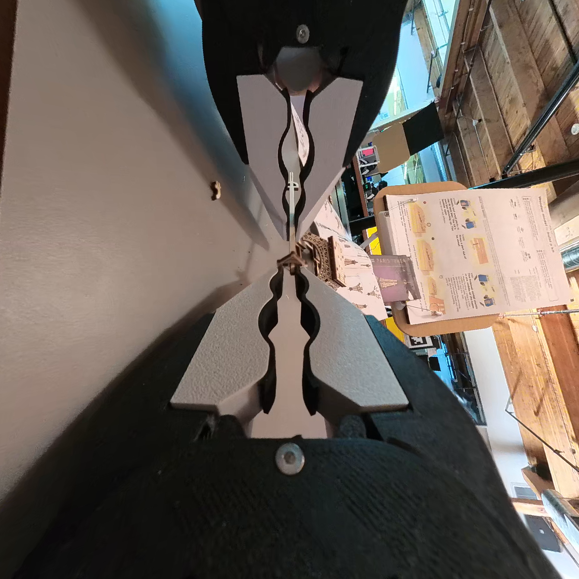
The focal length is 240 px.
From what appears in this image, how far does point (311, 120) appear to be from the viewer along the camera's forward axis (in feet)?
0.43

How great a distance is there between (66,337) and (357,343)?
8.5 centimetres

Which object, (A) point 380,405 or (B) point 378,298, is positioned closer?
(A) point 380,405

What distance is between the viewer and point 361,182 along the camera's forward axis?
1.87 meters

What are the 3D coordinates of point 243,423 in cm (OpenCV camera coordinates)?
(-1.4, 4.0, 7.3)

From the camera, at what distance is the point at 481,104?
16.275 ft

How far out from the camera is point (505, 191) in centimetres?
58.0

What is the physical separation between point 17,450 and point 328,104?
17.0 centimetres

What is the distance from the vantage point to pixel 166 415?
0.06m

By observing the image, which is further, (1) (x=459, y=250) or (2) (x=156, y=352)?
(1) (x=459, y=250)

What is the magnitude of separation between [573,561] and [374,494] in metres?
8.14

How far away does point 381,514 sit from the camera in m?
0.04

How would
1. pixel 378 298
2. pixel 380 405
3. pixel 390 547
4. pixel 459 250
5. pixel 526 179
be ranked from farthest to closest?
pixel 526 179, pixel 459 250, pixel 378 298, pixel 380 405, pixel 390 547

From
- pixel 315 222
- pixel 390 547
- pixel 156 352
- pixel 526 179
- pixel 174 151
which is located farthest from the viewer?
pixel 526 179

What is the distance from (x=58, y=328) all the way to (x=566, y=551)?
326.69 inches

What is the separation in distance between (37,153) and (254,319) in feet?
0.26

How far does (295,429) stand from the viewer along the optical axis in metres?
0.18

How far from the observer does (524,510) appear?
482.4 cm

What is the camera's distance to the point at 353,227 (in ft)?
3.33

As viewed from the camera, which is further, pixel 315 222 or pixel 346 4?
pixel 315 222

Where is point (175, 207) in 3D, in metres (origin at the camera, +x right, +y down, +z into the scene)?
(-0.052, -0.038, 0.112)

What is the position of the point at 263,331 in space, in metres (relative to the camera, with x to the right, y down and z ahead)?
(-0.010, 0.016, 0.090)
